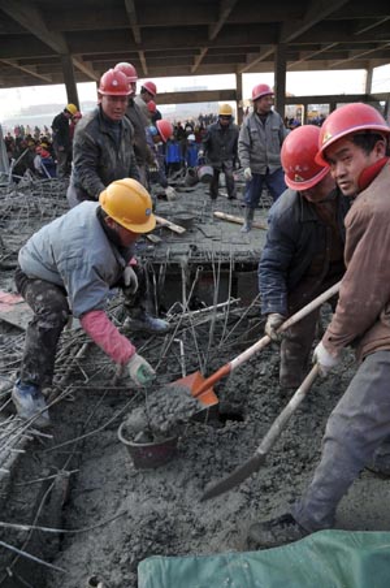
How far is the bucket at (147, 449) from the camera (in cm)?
281.1
